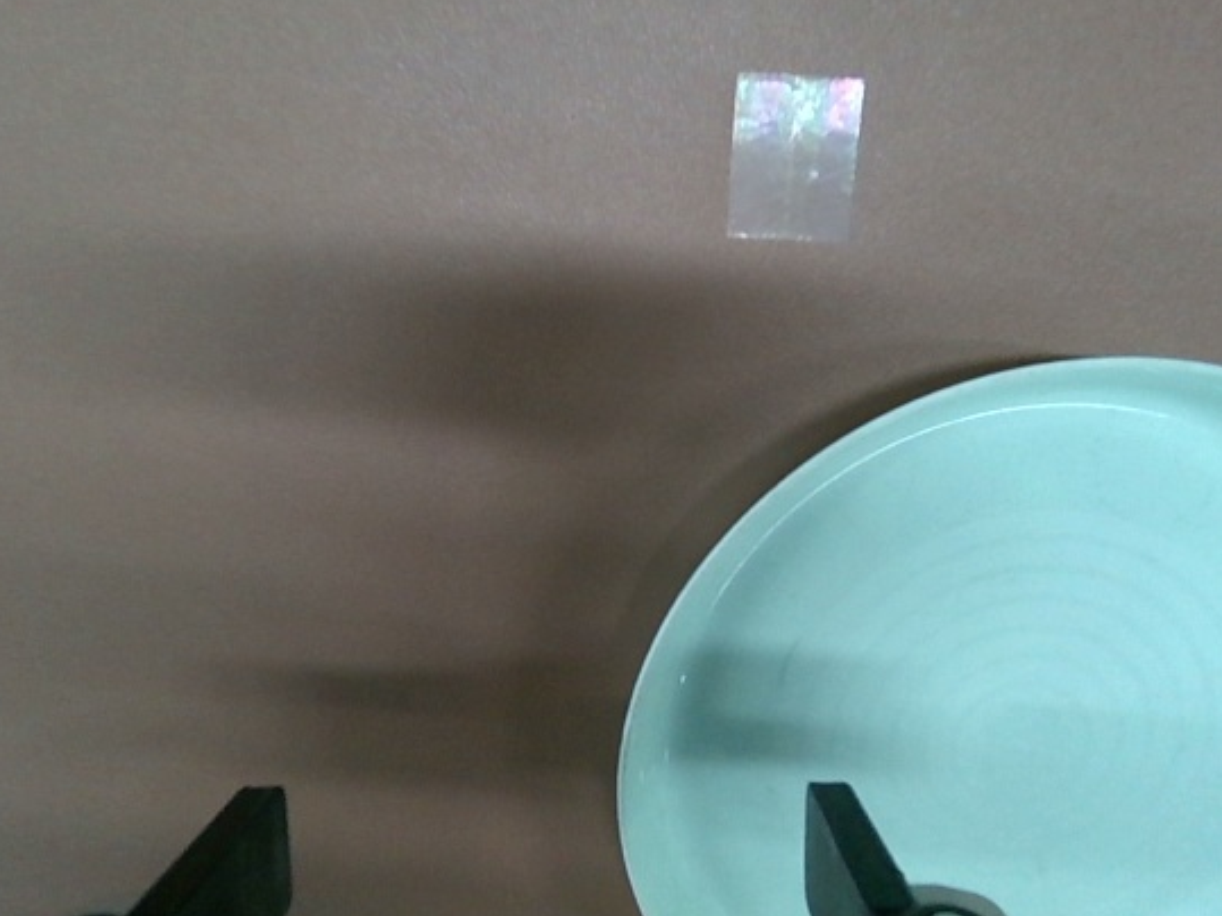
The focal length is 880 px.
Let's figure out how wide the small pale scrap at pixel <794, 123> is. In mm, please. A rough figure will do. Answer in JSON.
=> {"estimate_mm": 23}
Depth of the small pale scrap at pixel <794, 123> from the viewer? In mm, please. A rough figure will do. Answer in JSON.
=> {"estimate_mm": 165}
